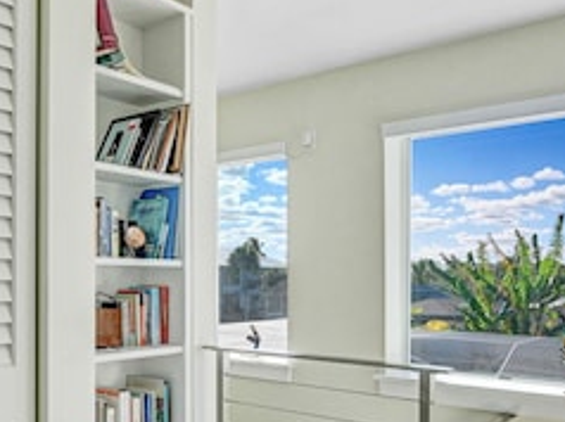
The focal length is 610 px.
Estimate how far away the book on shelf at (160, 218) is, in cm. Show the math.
Edge pixels: (157, 188), (157, 258)
True span ≈ 26.3 cm
Span in the image = 258 − 188 = 70 px
Distance = focal length × true span ÷ span in the image = 610 × 26.3 ÷ 70 = 229.2 cm
